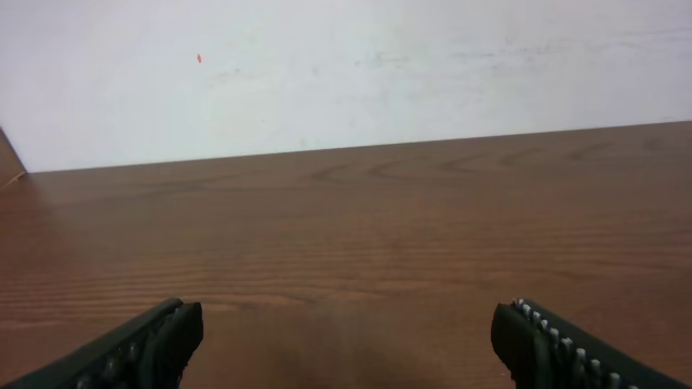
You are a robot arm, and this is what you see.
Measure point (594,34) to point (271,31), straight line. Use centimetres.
50.7 cm

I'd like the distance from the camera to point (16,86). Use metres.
0.548 m

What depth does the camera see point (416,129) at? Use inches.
24.2 in

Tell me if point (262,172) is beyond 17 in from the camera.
yes

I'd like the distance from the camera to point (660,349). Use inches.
10.3 in

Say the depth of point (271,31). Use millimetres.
530 mm

